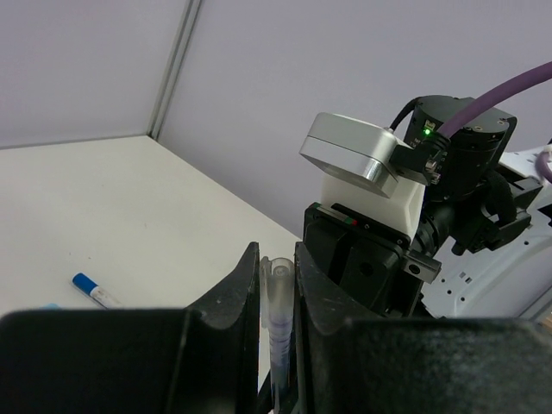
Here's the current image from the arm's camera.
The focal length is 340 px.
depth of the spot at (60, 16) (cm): 58.2
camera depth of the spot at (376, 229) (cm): 18.6
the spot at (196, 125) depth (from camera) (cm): 91.2
